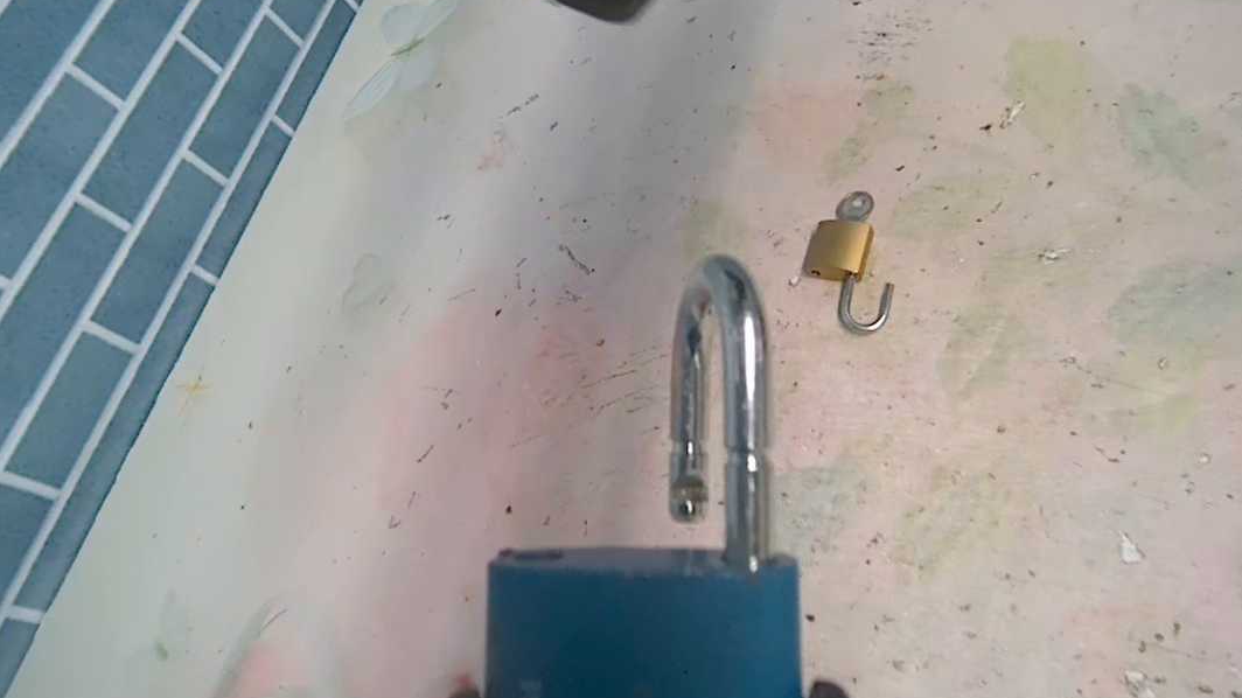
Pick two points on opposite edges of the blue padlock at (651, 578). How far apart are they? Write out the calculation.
Real size: about 3.6 cm
Edges: (490, 578), (798, 579)
Apparent size = sqrt((798 - 490)^2 + (579 - 578)^2) = 308 px
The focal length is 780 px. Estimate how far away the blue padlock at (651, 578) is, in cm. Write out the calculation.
Distance from the camera = focal length * real size / apparent size = 780 * 3.6 / 308 = 9.1 cm
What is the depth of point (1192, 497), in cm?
21.4
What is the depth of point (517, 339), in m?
0.368
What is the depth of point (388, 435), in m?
0.380
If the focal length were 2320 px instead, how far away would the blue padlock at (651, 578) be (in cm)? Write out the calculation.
Distance from the camera = focal length * real size / apparent size = 2320 * 3.6 / 308 = 27.1 cm
